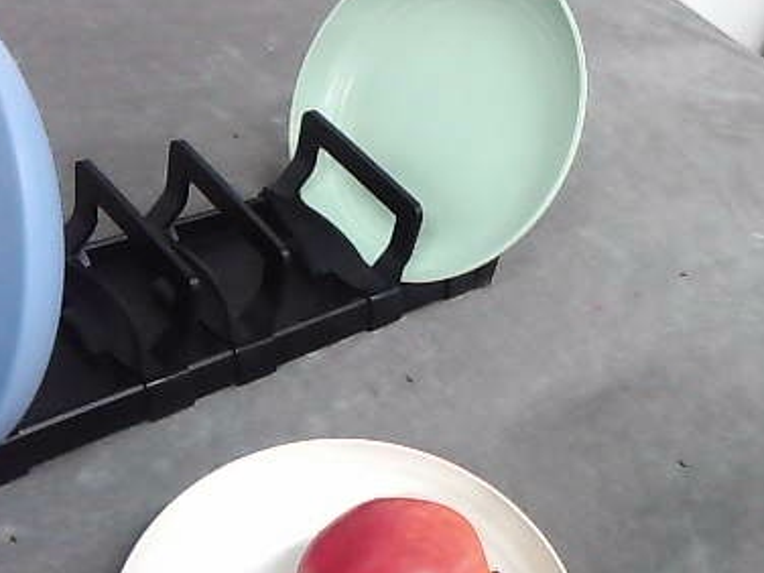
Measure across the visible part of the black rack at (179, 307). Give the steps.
Physical span ~ 12.3 cm
Opposite edges: (75, 200), (163, 415)
Span in the image = sqrt((163 - 75)**2 + (415 - 200)**2) = 232 px
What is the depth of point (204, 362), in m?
0.47
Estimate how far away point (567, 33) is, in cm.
50.8
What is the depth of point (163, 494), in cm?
43.7
